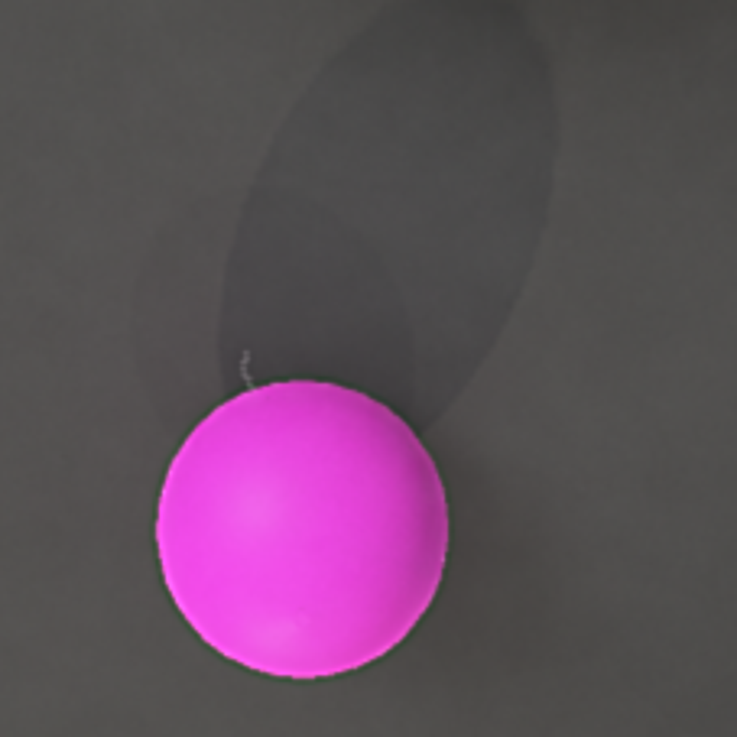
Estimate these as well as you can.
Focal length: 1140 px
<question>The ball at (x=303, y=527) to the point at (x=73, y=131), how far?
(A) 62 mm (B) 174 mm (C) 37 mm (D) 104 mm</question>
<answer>A</answer>
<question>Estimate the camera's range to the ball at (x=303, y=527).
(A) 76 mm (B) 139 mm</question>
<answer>B</answer>
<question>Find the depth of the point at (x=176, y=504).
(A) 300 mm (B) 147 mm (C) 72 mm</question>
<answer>B</answer>
